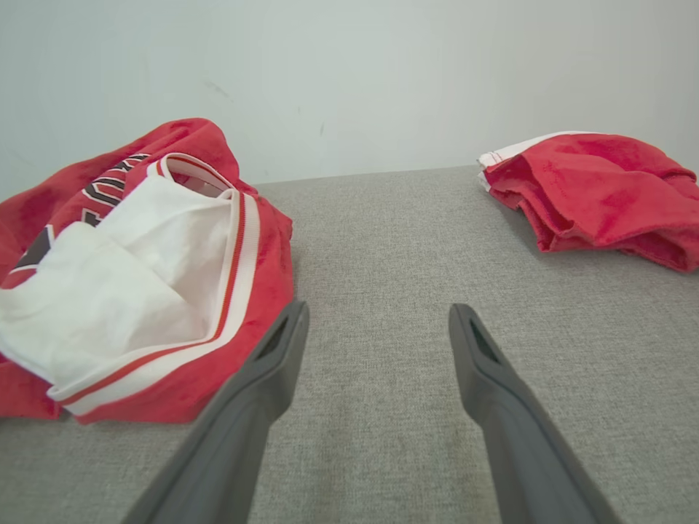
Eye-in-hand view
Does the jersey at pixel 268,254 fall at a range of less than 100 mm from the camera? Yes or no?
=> No.
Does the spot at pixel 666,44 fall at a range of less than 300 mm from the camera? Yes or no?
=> No.
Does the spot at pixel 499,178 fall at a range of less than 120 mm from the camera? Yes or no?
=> No.
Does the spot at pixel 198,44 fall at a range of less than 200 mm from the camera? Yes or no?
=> No.
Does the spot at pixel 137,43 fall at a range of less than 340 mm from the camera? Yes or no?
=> No.
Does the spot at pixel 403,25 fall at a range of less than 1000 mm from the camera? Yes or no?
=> Yes.
